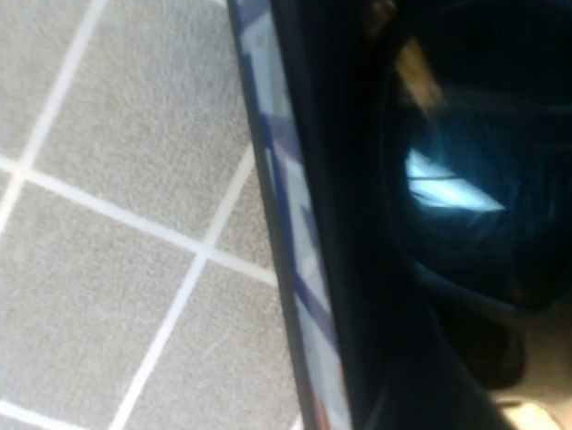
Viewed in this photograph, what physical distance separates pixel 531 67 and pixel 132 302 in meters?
0.09

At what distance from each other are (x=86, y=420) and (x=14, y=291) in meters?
0.03

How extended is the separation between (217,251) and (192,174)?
1.7 centimetres

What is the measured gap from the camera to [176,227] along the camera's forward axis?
0.374 ft

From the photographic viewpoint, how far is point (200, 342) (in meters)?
0.12

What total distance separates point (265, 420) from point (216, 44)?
82 mm

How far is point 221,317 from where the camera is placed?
0.12 m

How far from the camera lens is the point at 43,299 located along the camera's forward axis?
0.367 feet

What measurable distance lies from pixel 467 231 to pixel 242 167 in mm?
49

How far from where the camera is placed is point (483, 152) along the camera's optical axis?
11.6 centimetres

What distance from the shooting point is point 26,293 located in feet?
0.36

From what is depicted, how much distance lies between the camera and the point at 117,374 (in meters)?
0.12

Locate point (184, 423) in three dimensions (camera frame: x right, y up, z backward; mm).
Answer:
(-22, -46, -124)

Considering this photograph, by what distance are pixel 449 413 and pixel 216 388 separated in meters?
0.07

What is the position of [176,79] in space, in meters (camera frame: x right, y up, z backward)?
(-0.021, 0.026, -0.108)

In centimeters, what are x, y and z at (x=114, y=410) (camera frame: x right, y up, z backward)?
(-3.7, -4.2, -12.0)

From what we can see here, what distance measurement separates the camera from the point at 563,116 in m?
0.12

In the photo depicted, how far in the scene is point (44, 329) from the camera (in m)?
0.11
